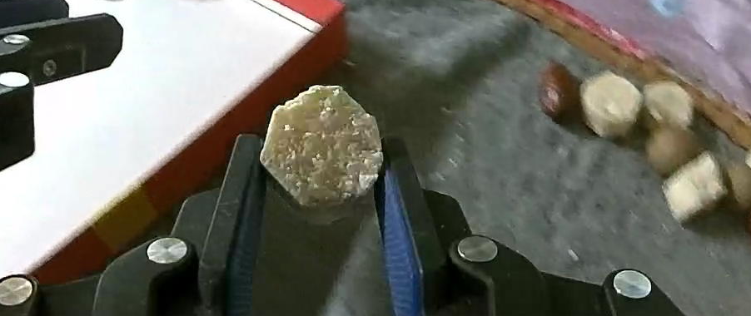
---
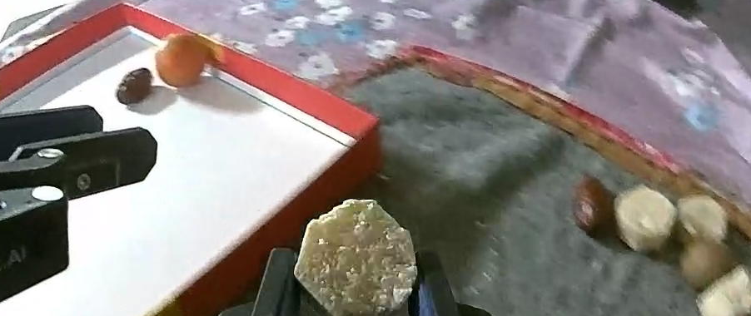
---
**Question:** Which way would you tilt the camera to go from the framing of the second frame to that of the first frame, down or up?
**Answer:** Down.

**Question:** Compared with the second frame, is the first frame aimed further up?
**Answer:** No.

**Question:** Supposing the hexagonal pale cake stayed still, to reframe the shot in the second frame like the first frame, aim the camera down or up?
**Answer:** Down.

